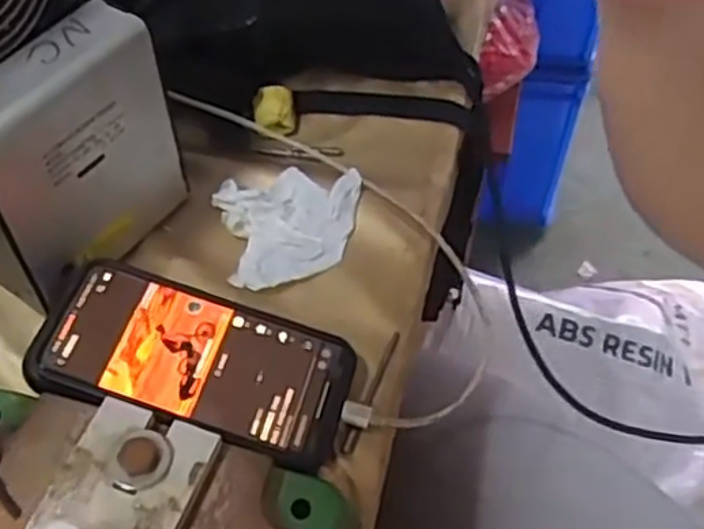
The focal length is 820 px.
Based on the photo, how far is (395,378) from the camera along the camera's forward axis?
0.469 m

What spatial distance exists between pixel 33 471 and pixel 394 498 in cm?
22.4

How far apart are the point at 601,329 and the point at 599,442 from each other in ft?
1.581

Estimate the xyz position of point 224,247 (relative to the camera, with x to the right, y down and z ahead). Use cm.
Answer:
(-8.2, -1.1, 51.6)

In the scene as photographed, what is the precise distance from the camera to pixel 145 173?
0.490 metres

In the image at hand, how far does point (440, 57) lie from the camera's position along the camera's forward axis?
2.013ft

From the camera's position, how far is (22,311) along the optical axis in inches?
19.13

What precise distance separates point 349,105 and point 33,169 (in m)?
0.256

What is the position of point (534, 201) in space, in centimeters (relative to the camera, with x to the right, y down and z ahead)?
(32.1, -11.3, 147.0)

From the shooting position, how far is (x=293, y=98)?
0.588 meters

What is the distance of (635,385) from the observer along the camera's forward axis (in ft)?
3.506

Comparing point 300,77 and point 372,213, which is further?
point 300,77

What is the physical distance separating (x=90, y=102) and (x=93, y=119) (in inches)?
0.40

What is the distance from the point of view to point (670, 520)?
548mm

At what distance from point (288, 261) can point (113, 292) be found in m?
0.110

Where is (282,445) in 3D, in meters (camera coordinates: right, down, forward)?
(-0.036, 0.092, 0.421)

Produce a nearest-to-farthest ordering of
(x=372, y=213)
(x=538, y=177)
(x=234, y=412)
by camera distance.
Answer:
(x=234, y=412) → (x=372, y=213) → (x=538, y=177)

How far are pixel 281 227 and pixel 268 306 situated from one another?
59 millimetres

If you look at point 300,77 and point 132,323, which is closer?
point 132,323

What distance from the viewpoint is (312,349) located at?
453 millimetres

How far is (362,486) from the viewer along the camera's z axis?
427 mm

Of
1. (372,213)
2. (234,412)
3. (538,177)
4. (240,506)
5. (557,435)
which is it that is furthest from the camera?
(538,177)

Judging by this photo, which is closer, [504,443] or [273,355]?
[273,355]
